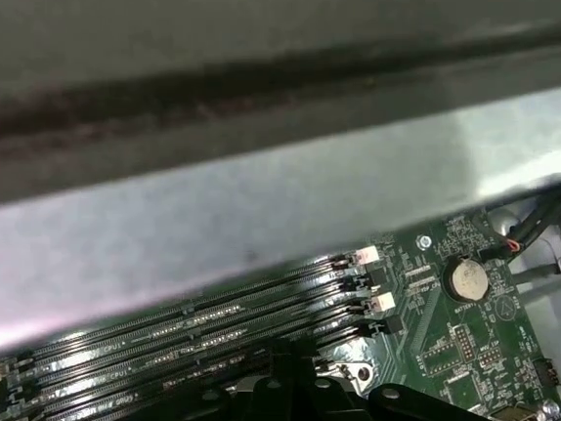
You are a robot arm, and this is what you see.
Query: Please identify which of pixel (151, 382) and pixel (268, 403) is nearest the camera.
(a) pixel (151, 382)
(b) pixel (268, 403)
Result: (b) pixel (268, 403)
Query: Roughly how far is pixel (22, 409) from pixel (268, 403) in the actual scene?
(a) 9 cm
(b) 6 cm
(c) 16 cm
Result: (a) 9 cm
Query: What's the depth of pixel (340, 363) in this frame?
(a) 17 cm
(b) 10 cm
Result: (a) 17 cm
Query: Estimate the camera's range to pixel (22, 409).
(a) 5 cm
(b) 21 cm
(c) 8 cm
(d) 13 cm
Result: (d) 13 cm
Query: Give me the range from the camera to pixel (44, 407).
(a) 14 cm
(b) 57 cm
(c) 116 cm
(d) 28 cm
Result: (a) 14 cm
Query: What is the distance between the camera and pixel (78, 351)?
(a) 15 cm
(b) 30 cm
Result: (a) 15 cm
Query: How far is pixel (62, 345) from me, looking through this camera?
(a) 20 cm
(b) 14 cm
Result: (b) 14 cm
